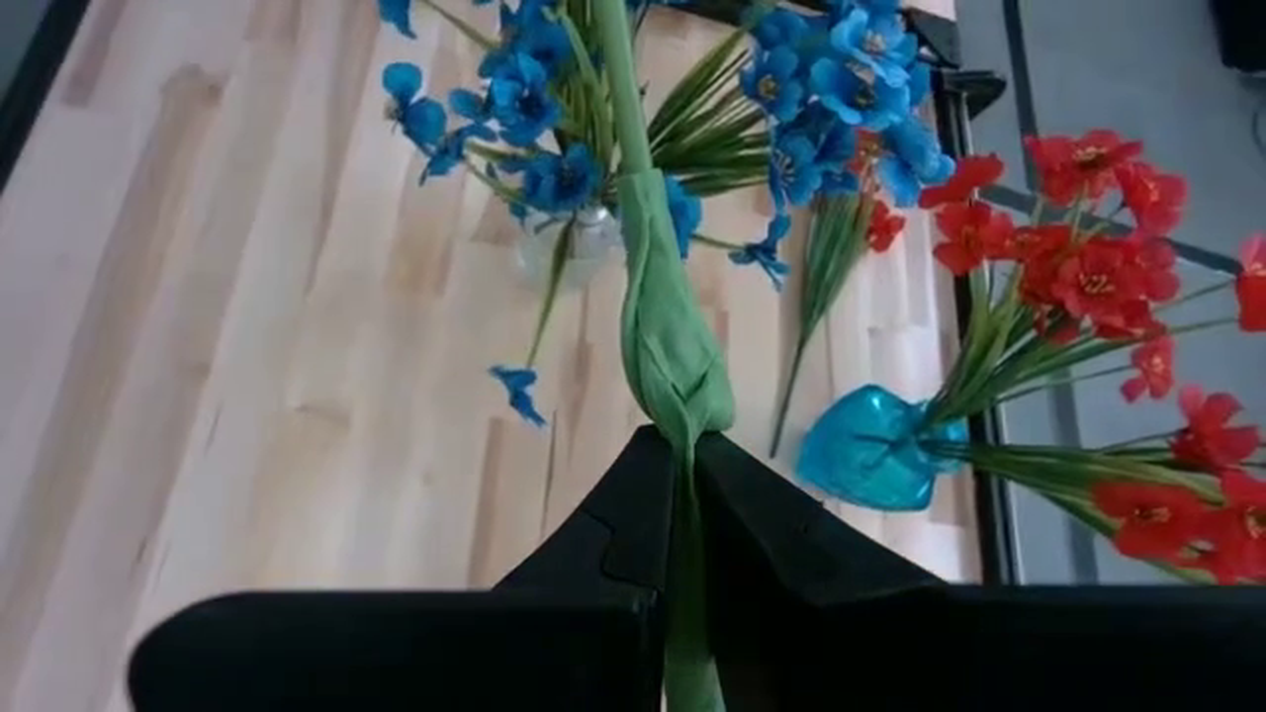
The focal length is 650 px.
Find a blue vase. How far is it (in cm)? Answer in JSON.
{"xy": [867, 463], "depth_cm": 42.3}
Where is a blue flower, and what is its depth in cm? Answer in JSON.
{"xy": [772, 86], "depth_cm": 25.6}
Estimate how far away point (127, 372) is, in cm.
39.1
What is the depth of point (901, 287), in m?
0.583
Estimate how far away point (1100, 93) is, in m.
2.189
